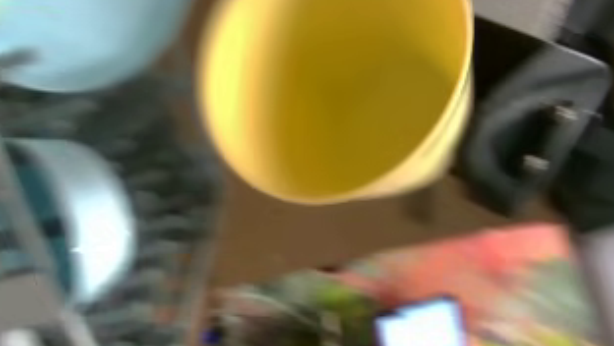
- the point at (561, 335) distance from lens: 2873 mm.
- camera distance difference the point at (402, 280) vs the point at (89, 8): 2610 mm.
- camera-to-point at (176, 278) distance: 603 mm.
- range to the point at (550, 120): 281 mm.
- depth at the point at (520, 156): 278 mm.
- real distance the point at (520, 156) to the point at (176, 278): 402 mm.
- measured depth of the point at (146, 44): 447 mm.
